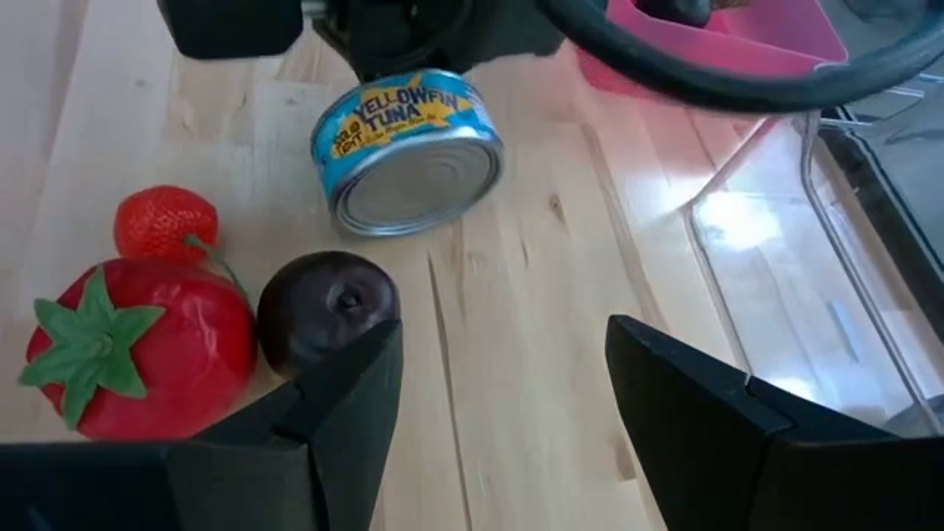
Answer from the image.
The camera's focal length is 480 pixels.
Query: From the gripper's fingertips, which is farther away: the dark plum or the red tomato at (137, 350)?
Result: The red tomato.
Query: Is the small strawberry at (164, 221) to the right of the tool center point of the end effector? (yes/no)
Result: No.
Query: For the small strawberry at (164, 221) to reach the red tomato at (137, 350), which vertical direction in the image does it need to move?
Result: Down.
